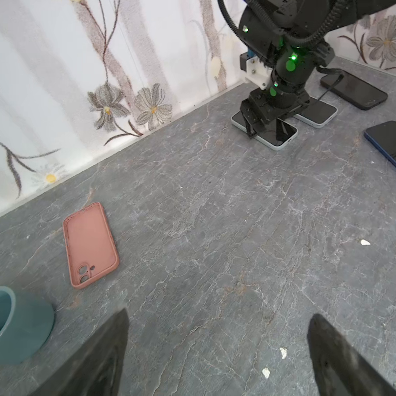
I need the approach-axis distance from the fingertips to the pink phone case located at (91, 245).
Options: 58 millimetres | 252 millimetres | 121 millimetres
252 millimetres
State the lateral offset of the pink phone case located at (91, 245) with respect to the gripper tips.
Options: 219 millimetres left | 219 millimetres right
219 millimetres left
